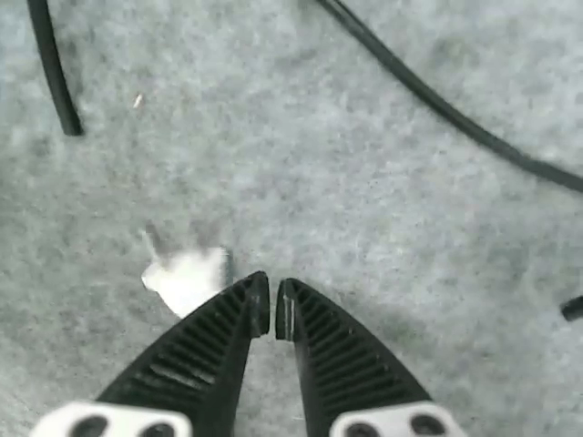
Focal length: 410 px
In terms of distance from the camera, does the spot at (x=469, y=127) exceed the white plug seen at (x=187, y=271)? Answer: nope
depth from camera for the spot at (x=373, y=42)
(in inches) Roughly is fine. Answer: Depth: 4 in.
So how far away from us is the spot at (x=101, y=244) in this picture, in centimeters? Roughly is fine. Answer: That's 14 cm.
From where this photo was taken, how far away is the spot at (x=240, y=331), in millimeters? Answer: About 104 mm from the camera.
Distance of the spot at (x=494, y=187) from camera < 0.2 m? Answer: yep
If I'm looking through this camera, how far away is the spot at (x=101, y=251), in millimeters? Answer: 140 mm, roughly.
